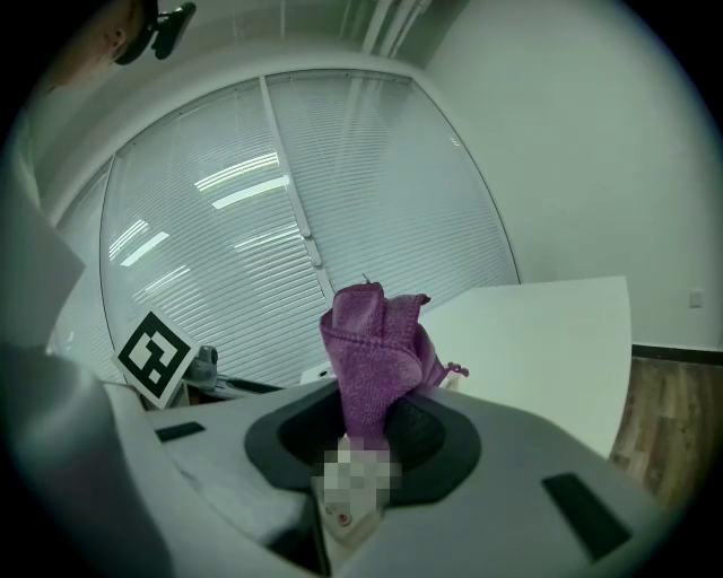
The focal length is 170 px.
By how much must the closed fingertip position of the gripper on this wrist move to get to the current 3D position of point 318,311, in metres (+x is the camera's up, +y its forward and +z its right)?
(-0.018, 0.472, -0.151)

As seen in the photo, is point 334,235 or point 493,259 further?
point 493,259

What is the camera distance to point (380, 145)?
67.2 cm

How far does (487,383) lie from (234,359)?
2.349 feet

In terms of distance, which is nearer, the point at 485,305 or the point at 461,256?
the point at 485,305

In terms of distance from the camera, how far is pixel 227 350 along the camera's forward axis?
1.612 feet

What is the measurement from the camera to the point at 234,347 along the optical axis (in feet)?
1.637

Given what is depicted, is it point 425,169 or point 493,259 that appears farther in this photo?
point 493,259

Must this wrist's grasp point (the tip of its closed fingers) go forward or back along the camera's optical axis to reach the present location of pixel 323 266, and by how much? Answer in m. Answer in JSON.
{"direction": "forward", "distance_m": 0.457}

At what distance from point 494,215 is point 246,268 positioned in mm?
1291

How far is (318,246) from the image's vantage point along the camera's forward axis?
0.590 meters

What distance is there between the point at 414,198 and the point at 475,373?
717mm

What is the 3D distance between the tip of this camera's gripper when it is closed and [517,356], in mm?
317

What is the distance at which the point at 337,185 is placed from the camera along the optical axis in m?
0.618

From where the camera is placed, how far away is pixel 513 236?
0.807 meters

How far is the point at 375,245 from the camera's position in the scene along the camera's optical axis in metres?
0.644

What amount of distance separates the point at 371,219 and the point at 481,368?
60.2 cm

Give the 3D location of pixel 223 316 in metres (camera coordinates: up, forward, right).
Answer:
(-0.091, 0.495, -0.489)

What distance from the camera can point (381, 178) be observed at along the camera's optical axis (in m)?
0.664

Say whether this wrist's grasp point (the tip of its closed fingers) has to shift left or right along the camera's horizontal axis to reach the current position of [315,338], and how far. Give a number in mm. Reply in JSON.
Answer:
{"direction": "left", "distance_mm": 159}

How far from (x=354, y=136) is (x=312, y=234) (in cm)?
55.0

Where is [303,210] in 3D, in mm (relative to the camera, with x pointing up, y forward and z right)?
(282, 550, -211)

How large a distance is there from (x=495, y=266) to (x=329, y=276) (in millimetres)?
889

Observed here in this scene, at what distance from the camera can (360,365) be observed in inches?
3.26

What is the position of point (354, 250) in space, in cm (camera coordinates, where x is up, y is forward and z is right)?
(15.1, 62.3, -3.4)

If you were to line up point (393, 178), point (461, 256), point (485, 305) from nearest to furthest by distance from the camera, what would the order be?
point (485, 305) → point (393, 178) → point (461, 256)

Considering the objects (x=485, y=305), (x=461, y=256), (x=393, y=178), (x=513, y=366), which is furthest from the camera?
(x=461, y=256)
